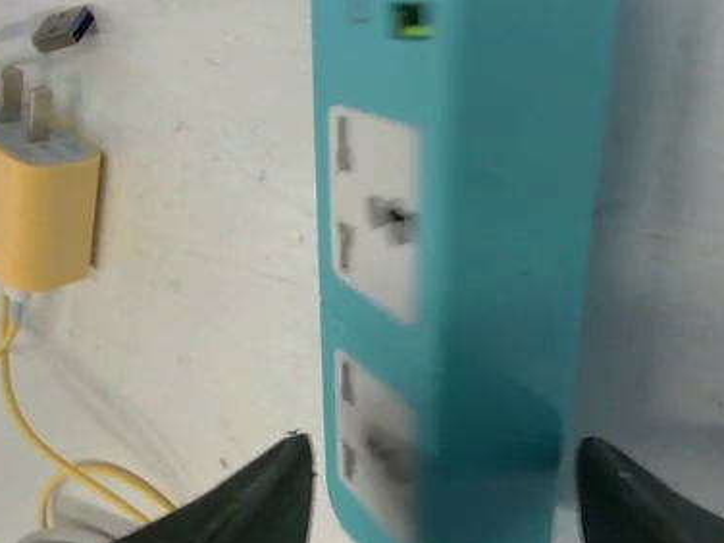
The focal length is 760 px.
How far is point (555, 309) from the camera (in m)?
0.127
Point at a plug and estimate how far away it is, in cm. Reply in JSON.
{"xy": [22, 174], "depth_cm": 20.4}
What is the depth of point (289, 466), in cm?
12.8
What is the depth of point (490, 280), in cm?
11.9
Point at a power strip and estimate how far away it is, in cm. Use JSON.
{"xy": [463, 4], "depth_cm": 10.3}
